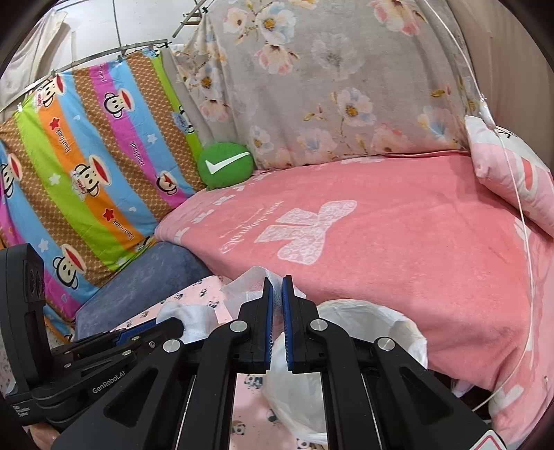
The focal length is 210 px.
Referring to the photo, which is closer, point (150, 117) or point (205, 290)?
point (205, 290)

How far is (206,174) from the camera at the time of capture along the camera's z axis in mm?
1226

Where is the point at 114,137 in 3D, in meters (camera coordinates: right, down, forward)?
(-0.825, -0.483, 0.765)

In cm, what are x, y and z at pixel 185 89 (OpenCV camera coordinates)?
(-55.9, -86.6, 99.0)

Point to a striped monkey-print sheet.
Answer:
(87, 166)

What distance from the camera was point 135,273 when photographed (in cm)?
84.6

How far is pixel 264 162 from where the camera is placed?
3.952 ft

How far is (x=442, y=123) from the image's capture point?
0.532 metres

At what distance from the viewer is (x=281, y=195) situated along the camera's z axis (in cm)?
80.9

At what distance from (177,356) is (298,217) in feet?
1.863

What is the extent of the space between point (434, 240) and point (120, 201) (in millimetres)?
1231

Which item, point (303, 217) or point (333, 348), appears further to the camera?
point (303, 217)

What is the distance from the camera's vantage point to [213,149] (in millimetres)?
1221

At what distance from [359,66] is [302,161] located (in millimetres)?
580

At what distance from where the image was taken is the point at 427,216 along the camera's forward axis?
40.1cm

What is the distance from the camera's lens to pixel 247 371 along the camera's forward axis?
0.224 feet

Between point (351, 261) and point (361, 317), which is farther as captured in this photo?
point (351, 261)

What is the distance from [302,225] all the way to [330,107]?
1.833 ft
